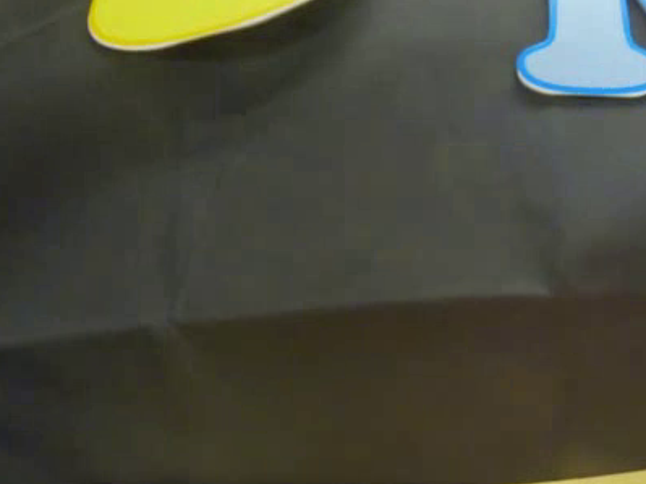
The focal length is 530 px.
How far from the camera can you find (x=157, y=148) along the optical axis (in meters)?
0.420

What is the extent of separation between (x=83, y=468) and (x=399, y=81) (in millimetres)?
497

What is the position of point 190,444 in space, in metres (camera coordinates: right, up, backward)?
(-0.130, -0.191, -0.425)

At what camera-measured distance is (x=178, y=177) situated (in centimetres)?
41.6

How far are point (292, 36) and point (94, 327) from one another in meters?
0.315

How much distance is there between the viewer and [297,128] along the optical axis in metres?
0.396

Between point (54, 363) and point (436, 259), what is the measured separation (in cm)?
37.2

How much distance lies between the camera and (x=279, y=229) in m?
0.397

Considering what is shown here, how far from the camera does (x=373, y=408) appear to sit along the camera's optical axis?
38.6 cm

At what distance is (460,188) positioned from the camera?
370mm

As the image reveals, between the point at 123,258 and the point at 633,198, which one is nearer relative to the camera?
the point at 633,198

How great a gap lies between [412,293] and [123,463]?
33.7 centimetres

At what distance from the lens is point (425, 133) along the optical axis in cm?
37.7

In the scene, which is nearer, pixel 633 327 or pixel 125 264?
pixel 633 327

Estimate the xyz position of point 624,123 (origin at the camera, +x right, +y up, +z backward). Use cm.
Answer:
(21.5, 11.7, -34.3)

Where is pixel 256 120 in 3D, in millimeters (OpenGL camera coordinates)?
(-57, 110, -403)

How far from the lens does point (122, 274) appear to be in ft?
1.399

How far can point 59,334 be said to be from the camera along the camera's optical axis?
0.444m

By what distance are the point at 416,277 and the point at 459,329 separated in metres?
0.054

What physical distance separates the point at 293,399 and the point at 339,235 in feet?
0.492
